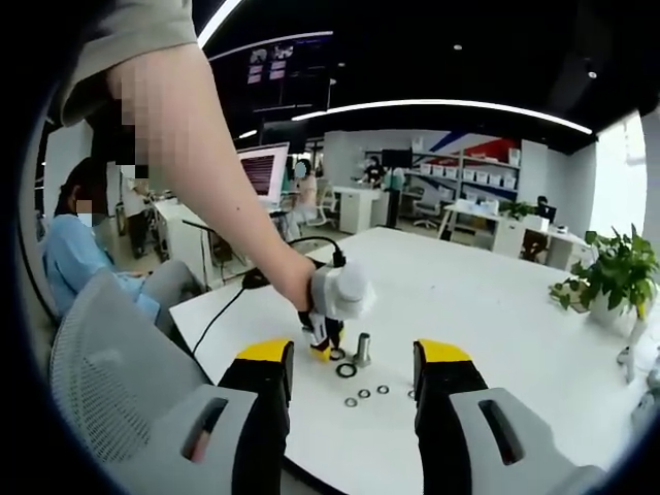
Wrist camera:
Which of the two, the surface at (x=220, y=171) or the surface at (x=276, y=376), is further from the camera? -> the surface at (x=220, y=171)
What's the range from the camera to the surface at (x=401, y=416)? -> 24.2 centimetres
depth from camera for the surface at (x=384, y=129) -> 535.8 centimetres
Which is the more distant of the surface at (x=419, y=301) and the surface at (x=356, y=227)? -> the surface at (x=356, y=227)
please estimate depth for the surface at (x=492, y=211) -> 273.7 centimetres
